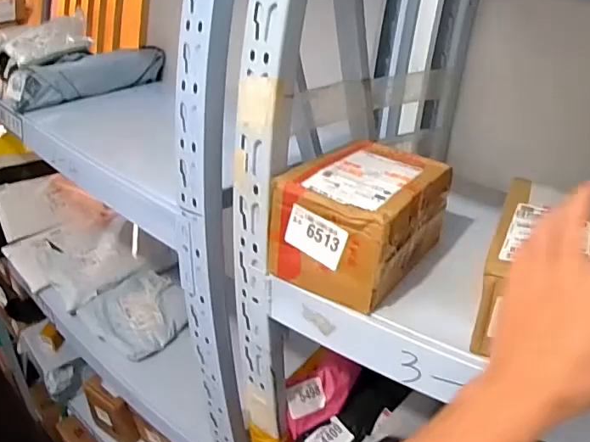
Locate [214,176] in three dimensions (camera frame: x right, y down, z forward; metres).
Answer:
(-0.089, -0.045, 0.556)

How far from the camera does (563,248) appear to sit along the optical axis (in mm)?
276

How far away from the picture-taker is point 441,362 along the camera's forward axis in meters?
0.41

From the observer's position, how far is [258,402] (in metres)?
0.62

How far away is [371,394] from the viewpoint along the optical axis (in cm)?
65.7

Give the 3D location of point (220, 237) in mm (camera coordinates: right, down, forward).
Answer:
(-86, 19, 595)

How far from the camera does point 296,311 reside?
506 mm

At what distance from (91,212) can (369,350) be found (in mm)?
1329

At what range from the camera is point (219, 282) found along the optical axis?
61.3cm

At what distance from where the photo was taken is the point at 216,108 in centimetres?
52.3

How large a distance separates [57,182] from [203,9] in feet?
4.26

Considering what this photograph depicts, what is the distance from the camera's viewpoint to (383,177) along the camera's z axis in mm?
486

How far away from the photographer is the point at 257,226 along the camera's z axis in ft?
1.67

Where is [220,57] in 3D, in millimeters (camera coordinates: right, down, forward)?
(-84, -156, 503)
